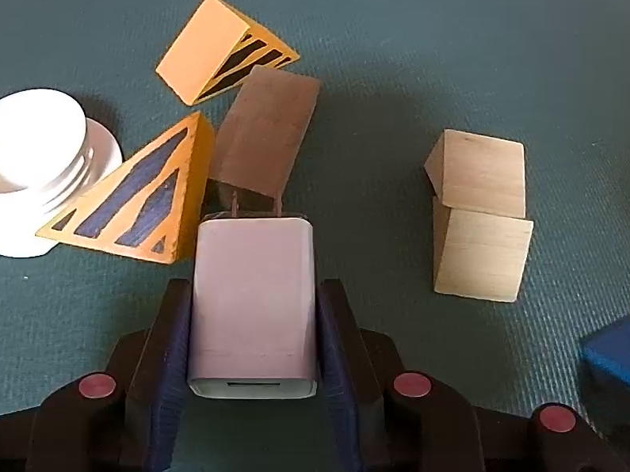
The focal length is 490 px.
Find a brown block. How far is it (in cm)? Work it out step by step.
Position in the image: (266, 121)
Edges: (221, 124), (297, 152)
Size in pixels = √((297 − 221)² + (152 − 124)²) = 81 px
Actual size ≈ 2.8 cm
Depth = focal length × actual size / size in pixels = 490 × 2.8 / 81 = 16.9 cm
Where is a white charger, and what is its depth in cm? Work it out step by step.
Position in the image: (253, 336)
Edges: (192, 307), (314, 307)
Size in pixels = 314 − 192 = 122 px
Actual size ≈ 2.8 cm
Depth = focal length × actual size / size in pixels = 490 × 2.8 / 122 = 11.2 cm
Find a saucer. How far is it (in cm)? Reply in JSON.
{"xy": [2, 236], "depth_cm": 14.5}
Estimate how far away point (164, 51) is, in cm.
21.9
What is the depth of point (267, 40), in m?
0.19
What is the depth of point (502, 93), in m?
0.21
